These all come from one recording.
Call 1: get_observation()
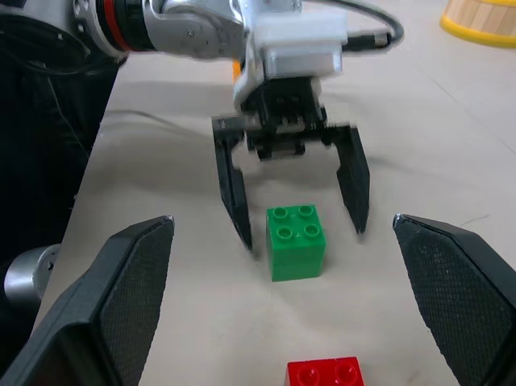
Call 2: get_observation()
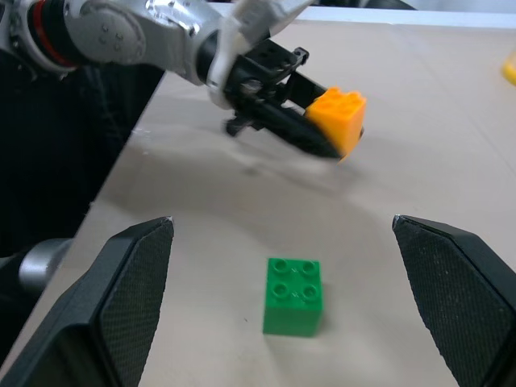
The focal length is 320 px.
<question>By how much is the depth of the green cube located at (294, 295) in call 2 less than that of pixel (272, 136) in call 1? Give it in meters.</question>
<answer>0.052 m</answer>
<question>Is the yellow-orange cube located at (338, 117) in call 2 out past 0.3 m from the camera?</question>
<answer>No</answer>
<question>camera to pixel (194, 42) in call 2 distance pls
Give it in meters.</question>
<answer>Approx. 0.240 m</answer>
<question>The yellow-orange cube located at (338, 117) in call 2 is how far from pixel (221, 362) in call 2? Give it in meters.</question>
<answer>Approx. 0.179 m</answer>
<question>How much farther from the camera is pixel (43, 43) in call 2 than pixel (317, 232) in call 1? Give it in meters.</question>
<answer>0.079 m</answer>
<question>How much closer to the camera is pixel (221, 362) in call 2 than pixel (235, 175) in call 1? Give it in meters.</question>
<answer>0.037 m</answer>
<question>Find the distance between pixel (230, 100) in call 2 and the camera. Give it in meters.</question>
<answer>Approx. 0.241 m</answer>
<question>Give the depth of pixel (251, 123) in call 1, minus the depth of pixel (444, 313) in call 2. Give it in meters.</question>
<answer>0.142 m</answer>
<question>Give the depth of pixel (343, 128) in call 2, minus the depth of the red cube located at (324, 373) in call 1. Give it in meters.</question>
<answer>0.098 m</answer>
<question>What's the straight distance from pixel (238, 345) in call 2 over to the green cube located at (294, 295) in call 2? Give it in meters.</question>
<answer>Approx. 0.050 m</answer>
